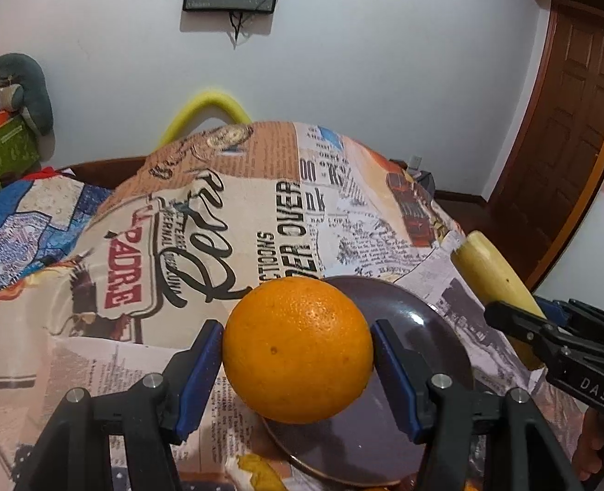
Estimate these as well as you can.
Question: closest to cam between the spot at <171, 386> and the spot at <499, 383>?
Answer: The closer one is the spot at <171, 386>.

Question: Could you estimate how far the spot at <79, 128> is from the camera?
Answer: 1015mm, roughly.

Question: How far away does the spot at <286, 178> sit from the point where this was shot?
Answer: I'd say 472mm.

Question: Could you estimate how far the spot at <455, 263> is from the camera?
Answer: Roughly 183mm.

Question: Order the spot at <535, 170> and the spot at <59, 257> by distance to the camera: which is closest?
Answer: The spot at <59, 257> is the nearer one.

